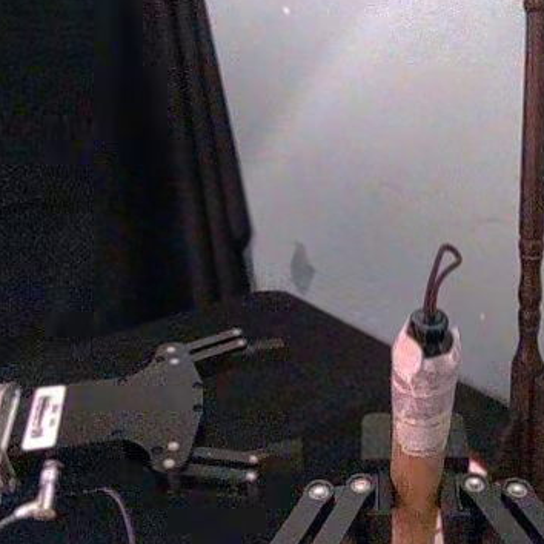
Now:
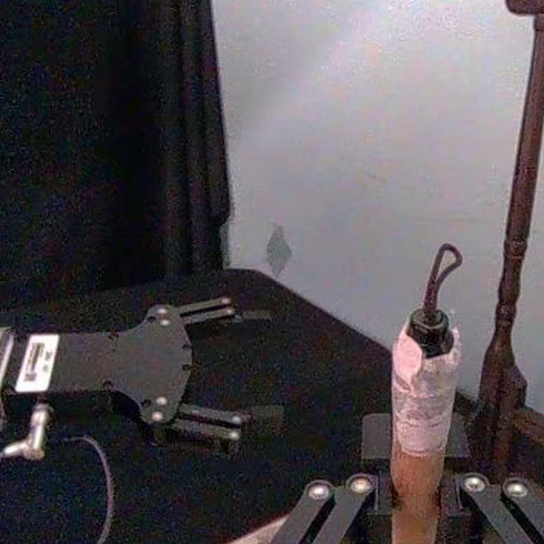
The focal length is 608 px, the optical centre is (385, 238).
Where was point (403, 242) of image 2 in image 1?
[422, 249]
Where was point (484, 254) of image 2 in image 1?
[505, 256]
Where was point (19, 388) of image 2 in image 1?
[25, 445]
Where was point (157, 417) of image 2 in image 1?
[169, 464]
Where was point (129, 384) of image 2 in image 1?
[139, 432]
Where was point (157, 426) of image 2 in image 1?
[170, 473]
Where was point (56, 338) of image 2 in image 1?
[63, 390]
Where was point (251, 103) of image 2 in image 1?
[258, 123]
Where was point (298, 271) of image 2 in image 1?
[323, 288]
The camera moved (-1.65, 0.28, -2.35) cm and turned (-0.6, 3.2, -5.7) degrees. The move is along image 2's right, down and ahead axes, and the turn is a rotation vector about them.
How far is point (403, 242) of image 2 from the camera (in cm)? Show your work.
Match in image 1: (422, 249)
Lens distortion: small
Without the rotation = (422, 249) rotated by (0.6, -3.2, 5.7) degrees = (387, 245)
Parallax in x = 387 − 403 = -16 px
Pixels from centre = 387 − 385 = 2 px
Depth = (focal length × move right − pixels from centre × move ahead) ÷ parallax = (608 × (-1.65) − 2 × (-2.35)) ÷ (-16) = (-1003.2 − (-4.7)) ÷ (-16) = -998.5 ÷ (-16) = 62.4 cm
